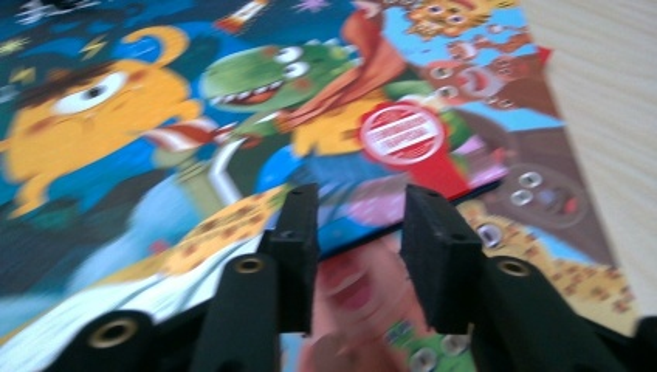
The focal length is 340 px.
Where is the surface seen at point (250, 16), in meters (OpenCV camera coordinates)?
(-0.045, -0.099, 0.196)

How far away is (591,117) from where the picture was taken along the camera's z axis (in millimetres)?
179

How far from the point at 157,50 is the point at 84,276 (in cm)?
12.3

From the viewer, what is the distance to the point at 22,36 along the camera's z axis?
196 mm

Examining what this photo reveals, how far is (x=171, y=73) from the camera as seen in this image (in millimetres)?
170

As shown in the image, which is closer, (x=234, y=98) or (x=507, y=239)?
(x=507, y=239)

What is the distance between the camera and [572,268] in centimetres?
10.8

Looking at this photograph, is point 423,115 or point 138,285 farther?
point 423,115

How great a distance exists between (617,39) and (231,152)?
244mm

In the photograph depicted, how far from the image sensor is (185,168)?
13.9 centimetres

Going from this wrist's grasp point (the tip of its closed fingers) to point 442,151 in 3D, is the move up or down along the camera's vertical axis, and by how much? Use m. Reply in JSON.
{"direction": "up", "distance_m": 0.021}

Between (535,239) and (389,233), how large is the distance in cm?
4.9

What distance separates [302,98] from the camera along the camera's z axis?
0.157 m

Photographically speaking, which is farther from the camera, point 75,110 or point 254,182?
point 75,110

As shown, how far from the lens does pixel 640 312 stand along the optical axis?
0.128 metres

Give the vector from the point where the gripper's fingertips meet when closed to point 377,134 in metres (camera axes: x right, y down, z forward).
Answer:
(0.012, -0.029, 0.031)

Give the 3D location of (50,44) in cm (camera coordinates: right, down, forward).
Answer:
(-15.8, -8.1, 19.1)

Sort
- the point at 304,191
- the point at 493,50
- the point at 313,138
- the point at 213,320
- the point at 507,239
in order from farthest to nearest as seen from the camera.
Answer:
the point at 493,50, the point at 313,138, the point at 507,239, the point at 304,191, the point at 213,320

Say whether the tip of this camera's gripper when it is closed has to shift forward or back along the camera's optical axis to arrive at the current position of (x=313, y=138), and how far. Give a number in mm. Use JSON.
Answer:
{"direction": "forward", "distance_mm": 31}

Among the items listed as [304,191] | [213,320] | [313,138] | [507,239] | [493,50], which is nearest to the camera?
[213,320]

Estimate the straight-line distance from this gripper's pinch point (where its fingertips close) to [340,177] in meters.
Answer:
0.023

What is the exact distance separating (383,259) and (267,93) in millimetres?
95

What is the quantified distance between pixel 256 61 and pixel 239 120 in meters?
0.041

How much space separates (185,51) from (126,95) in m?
0.039

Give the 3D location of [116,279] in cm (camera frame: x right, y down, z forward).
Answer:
(-7.3, 3.3, 11.6)

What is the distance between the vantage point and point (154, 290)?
0.373ft

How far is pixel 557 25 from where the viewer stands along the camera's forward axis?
0.223 m
